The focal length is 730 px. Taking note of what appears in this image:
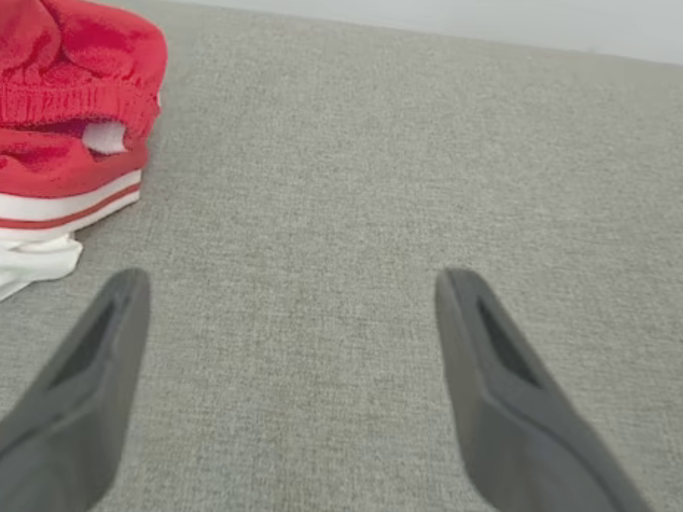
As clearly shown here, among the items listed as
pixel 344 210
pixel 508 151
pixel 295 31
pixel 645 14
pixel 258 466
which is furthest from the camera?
pixel 645 14

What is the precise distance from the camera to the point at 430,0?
0.577 meters

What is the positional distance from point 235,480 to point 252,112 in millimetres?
176

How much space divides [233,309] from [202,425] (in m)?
0.043

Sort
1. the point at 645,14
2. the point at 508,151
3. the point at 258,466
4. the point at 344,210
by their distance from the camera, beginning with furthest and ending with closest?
the point at 645,14 > the point at 508,151 > the point at 344,210 > the point at 258,466

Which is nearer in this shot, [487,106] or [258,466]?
[258,466]

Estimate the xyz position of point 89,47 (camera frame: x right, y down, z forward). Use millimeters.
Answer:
(-94, -77, 256)

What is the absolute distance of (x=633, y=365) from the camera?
25.0 centimetres

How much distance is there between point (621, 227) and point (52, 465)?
10.47 inches

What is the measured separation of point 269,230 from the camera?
0.881 feet

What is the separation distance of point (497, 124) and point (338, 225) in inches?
4.46

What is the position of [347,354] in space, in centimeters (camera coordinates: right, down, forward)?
(0.1, 3.2, 23.6)

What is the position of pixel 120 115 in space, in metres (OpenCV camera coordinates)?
(-0.075, -0.047, 0.234)

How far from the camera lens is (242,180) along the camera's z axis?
28.8 cm

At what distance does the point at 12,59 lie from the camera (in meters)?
0.231

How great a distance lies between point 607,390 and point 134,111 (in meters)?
0.180

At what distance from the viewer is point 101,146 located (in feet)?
0.806

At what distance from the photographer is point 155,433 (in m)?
0.210

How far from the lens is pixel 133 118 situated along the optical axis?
237 mm

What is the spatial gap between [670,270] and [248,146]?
17.4 centimetres

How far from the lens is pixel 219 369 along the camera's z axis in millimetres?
226

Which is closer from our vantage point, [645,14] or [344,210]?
[344,210]
